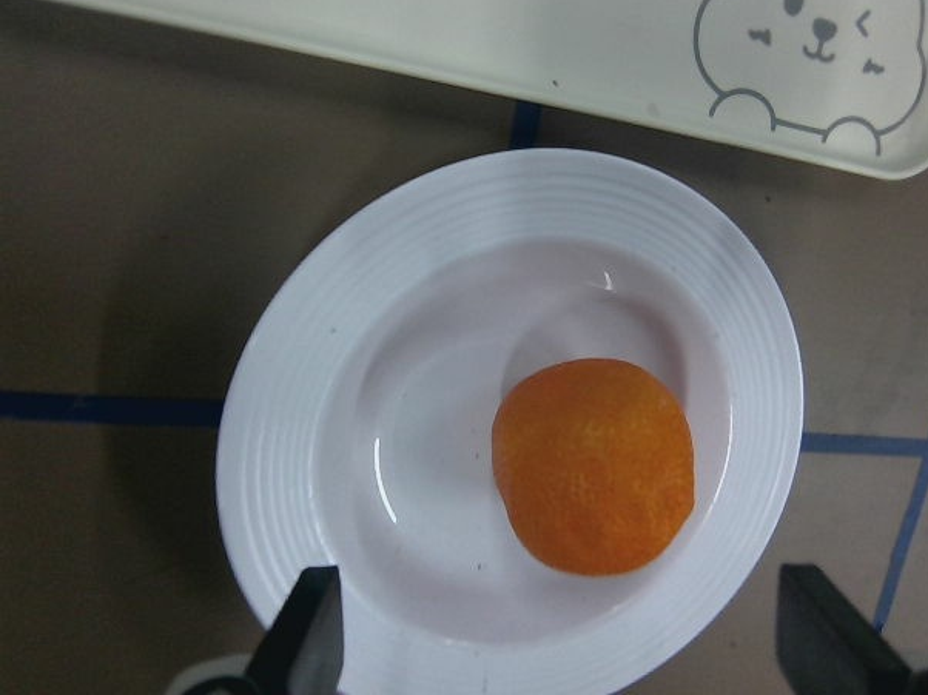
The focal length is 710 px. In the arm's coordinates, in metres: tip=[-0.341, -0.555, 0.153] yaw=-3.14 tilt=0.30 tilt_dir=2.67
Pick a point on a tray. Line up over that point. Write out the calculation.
Tray: at (837, 59)
Spot straight below the gripper: (444, 403)
Offset right in the image ≈ 0.179 m
Offset up in the image ≈ 0.133 m
Image right, in the arm's axes = (cos(yaw), sin(yaw)) = (cos(-3.14), sin(-3.14)) = (-1.000, -0.002)
Image up, in the arm's axes = (-sin(yaw), cos(yaw)) = (0.002, -1.000)
Move = offset right × image right + offset up × image up = 0.179 × (-1.000, -0.002) + 0.133 × (0.002, -1.000) = (-0.179, -0.133) m
Target = tip + move = (-0.341, -0.555) + (-0.179, -0.133) = (-0.520, -0.688) m
Length of the move = √((-0.179)² + (-0.133)²) = 0.223 m
Lined up before moving (within 0.02 m)? 0.223 ≥ 0.02, so no
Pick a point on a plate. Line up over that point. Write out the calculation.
Plate: at (498, 267)
Spot straight below the gripper: (444, 403)
Offset right in the image ≈ 0.019 m
Offset up in the image ≈ 0.054 m
Image right, in the arm's axes = (cos(yaw), sin(yaw)) = (cos(-3.14), sin(-3.14)) = (-1.000, -0.002)
Image up, in the arm's axes = (-sin(yaw), cos(yaw)) = (0.002, -1.000)
Move = offset right × image right + offset up × image up = 0.019 × (-1.000, -0.002) + 0.054 × (0.002, -1.000) = (-0.019, -0.054) m
Target = tip + move = (-0.341, -0.555) + (-0.019, -0.054) = (-0.360, -0.609) m
Length of the move = √((-0.019)² + (-0.054)²) = 0.057 m
Lined up before moving (within 0.02 m)? 0.057 ≥ 0.02, so no
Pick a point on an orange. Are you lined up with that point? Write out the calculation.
Orange: at (594, 478)
Spot straight below the gripper: (444, 403)
Offset right in the image ≈ 0.039 m
Offset up in the image ≈ -0.011 m
Image right, in the arm's axes = (cos(yaw), sin(yaw)) = (cos(-3.14), sin(-3.14)) = (-1.000, -0.002)
Image up, in the arm's axes = (-sin(yaw), cos(yaw)) = (0.002, -1.000)
Move = offset right × image right + offset up × image up = 0.039 × (-1.000, -0.002) + (-0.011) × (0.002, -1.000) = (-0.039, 0.011) m
Target = tip + move = (-0.341, -0.555) + (-0.039, 0.011) = (-0.380, -0.544) m
Length of the move = √((-0.039)² + 0.011²) = 0.041 m
Lined up (within 0.02 m)? 0.041 ≥ 0.02, so no
